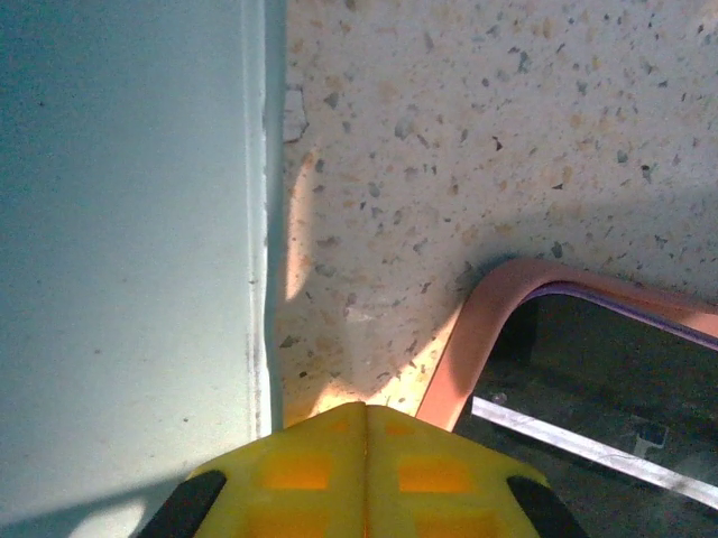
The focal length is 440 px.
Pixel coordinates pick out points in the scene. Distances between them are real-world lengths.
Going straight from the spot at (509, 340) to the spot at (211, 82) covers 0.076 meters.
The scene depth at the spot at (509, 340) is 0.095 meters.
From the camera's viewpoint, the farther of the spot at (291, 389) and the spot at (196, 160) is the spot at (291, 389).
